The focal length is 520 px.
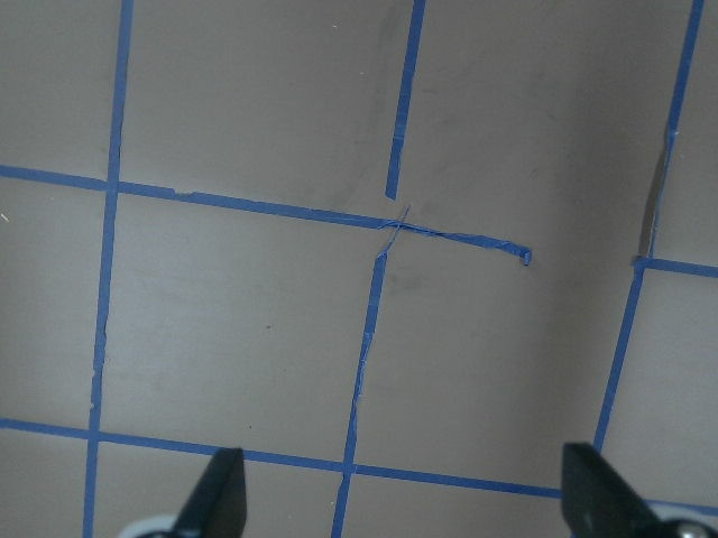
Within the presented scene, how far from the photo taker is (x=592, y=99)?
450 mm

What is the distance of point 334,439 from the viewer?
49.9cm

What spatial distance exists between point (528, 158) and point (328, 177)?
0.18 metres

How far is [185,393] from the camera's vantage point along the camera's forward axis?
0.49 metres

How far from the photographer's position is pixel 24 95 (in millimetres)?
443

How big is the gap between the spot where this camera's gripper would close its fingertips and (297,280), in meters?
0.32

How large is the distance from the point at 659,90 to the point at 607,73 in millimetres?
49

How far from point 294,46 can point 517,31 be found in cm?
18.9

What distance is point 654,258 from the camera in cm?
47.5

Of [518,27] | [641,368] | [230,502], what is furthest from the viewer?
[641,368]

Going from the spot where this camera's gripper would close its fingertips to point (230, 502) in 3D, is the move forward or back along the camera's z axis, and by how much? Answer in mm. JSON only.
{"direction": "back", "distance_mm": 30}

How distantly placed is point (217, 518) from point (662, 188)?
47.8 cm

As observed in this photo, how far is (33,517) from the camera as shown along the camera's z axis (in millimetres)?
508

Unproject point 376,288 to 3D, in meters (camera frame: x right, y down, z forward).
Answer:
(0.015, 0.016, 0.475)

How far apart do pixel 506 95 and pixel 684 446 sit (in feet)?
1.25

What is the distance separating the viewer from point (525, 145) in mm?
456

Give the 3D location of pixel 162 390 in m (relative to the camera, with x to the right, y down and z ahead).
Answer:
(-0.186, 0.113, 0.489)

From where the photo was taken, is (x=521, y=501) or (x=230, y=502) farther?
(x=521, y=501)

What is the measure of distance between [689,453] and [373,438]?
0.31 metres

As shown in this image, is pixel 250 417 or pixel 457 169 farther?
pixel 250 417

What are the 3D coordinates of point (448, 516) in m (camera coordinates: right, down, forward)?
(0.087, 0.243, 0.515)

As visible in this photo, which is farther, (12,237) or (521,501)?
(521,501)

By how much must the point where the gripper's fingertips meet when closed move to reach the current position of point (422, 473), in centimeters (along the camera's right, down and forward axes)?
(4.8, 14.0, 34.6)

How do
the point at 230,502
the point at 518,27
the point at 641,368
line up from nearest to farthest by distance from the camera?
1. the point at 230,502
2. the point at 518,27
3. the point at 641,368

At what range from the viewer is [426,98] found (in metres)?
0.45

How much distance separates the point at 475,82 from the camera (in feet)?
1.47

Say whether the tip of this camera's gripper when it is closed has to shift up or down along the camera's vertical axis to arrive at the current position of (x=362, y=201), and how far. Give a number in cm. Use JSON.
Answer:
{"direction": "up", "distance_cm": 12.0}
